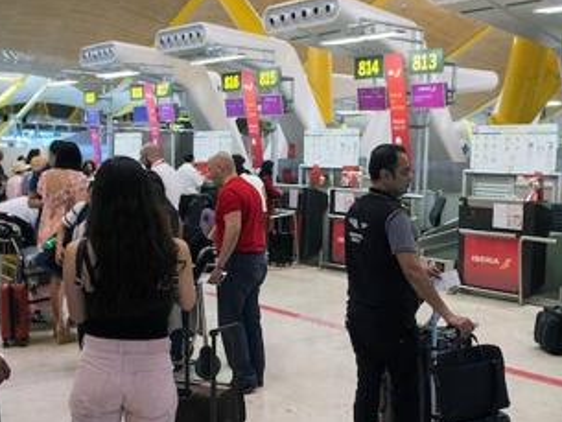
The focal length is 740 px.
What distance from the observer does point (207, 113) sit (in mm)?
17908

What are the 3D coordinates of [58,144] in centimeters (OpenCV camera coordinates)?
(-165, -49, 575)

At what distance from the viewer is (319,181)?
12070 mm

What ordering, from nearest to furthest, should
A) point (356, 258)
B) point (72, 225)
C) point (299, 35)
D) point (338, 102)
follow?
point (356, 258)
point (72, 225)
point (299, 35)
point (338, 102)

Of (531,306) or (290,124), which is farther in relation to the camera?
(290,124)

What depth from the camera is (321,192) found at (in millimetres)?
11562

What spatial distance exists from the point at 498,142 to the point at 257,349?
226 inches

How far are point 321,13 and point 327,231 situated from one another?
11.0 feet

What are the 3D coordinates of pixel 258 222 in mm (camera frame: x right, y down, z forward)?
(-136, 73, 4810)

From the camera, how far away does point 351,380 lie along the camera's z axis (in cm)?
520

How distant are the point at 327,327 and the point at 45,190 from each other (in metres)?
2.79

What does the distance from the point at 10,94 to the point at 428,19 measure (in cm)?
2918

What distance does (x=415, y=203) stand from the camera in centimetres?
1105

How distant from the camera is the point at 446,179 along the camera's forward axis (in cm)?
1328

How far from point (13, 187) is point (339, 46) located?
5808 millimetres

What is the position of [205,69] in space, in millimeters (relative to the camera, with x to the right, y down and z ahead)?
(-1778, -3410, 18143)

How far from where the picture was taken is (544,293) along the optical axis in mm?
8272

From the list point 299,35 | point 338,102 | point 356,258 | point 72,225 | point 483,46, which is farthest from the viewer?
point 483,46

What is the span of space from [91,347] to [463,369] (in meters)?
1.35

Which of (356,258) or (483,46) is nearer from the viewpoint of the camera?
(356,258)

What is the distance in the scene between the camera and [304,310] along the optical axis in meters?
7.81

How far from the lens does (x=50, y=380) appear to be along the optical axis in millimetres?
5250

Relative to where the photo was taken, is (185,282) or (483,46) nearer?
(185,282)
